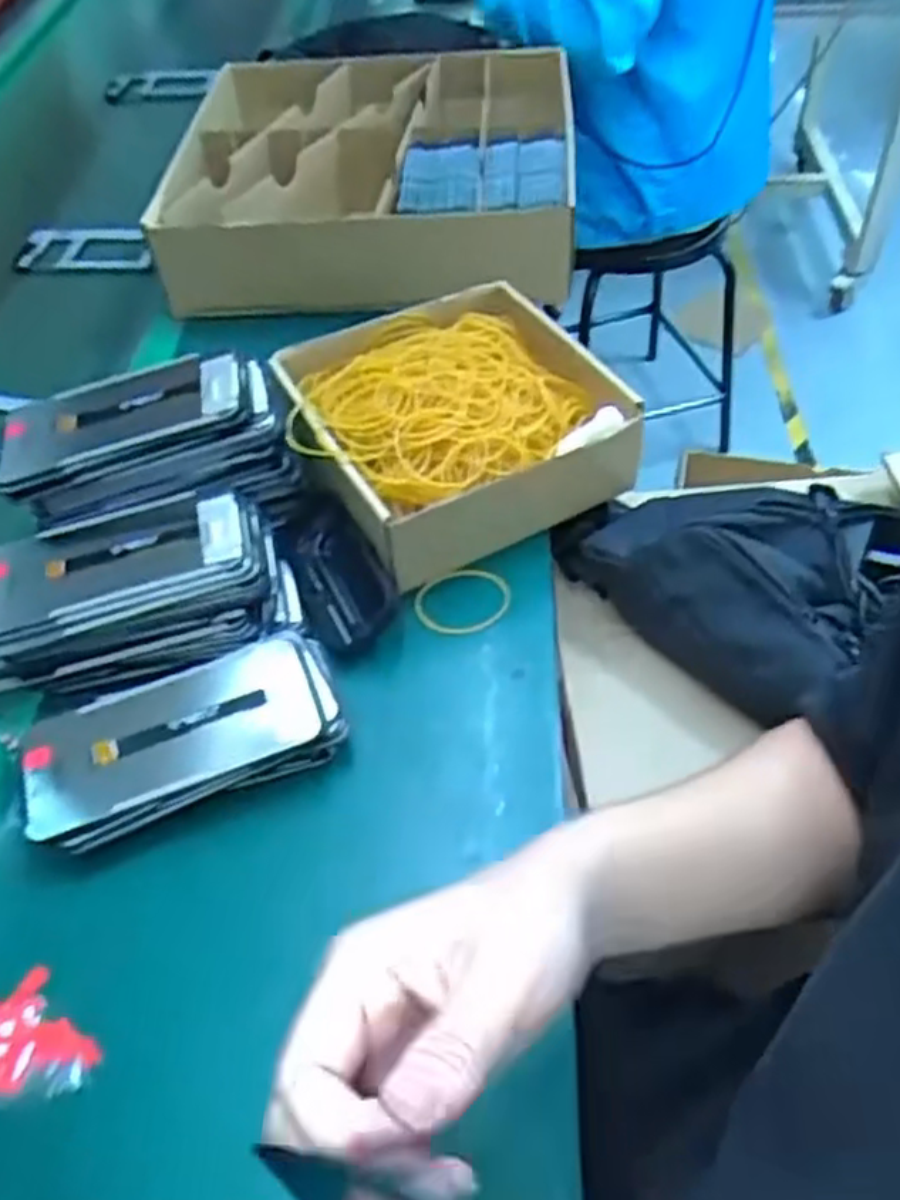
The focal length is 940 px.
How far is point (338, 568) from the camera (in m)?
0.572
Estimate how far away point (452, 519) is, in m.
0.601
